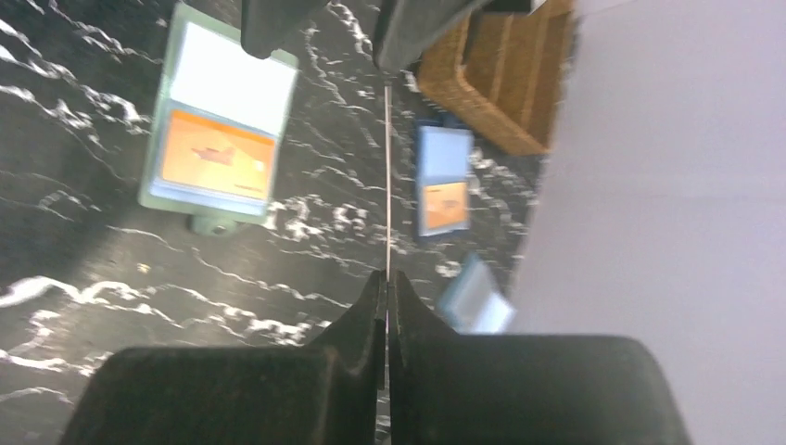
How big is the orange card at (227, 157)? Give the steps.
Actual size ~ 8.5 cm
Opposite edges: (166, 144), (272, 167)
Size in pixels = sqrt((272 - 166)**2 + (167 - 144)**2) = 108 px
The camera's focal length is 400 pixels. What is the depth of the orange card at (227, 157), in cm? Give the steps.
Depth = focal length * actual size / size in pixels = 400 * 8.5 / 108 = 31.5 cm
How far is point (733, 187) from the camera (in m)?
0.544
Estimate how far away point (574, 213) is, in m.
0.680
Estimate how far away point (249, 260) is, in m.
0.366
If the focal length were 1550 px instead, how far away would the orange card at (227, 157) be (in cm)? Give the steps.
Depth = focal length * actual size / size in pixels = 1550 * 8.5 / 108 = 122.0 cm
